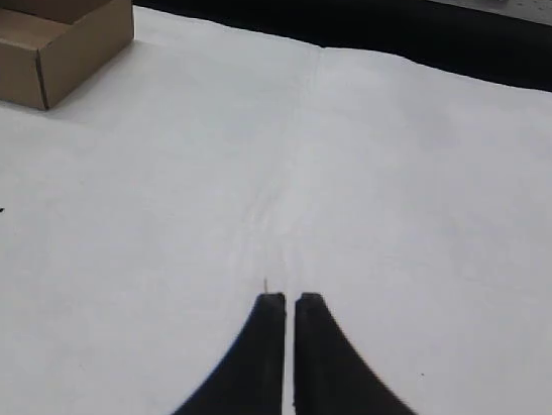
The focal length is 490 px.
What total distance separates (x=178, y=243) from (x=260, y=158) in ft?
0.355

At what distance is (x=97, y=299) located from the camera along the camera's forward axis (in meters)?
0.281

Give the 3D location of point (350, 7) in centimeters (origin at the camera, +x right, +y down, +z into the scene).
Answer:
(9.7, -25.9, 62.3)

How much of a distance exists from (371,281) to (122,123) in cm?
23.1

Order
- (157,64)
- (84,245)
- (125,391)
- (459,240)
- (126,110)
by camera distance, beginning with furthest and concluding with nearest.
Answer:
(157,64) > (126,110) > (459,240) > (84,245) > (125,391)

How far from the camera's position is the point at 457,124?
1.544ft

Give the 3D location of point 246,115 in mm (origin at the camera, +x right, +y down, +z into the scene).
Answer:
(-26, -81, 430)

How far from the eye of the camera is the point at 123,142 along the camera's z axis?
1.245 ft

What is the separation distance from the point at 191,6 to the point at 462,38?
363 mm

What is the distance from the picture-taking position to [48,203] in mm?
326

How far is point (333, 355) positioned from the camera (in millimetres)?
87

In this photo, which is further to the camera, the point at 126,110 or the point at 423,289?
the point at 126,110

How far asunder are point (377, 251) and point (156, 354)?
0.154 meters

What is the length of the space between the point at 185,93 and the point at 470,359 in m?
0.313

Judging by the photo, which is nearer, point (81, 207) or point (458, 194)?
point (81, 207)

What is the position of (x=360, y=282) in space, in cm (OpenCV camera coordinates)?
(5.3, 4.7, 31.3)

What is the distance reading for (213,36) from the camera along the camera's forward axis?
0.530 m

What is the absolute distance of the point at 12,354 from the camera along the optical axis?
0.253 m

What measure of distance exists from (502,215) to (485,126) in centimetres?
13.2

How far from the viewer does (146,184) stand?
13.80 inches

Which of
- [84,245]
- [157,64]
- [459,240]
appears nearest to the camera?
[84,245]

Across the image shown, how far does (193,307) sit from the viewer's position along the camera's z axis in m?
0.285

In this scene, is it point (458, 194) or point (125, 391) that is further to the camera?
point (458, 194)
